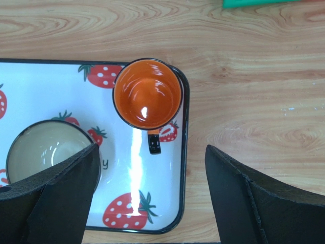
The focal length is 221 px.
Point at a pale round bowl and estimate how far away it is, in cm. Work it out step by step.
Location: (43, 147)
Opposite edges: (6, 161), (79, 127)
Apparent size = sqrt((79 - 6)^2 + (161 - 127)^2) = 81 px
Actual size ≈ 11.4 cm
Depth = focal length * actual size / apparent size = 221 * 11.4 / 81 = 31.1 cm
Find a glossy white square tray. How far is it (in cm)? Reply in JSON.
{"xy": [25, 91], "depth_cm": 36.6}
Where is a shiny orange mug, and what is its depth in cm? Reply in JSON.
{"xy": [148, 94], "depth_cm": 35.1}
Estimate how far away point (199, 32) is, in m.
0.36
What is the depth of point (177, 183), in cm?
35.3
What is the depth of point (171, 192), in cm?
35.3
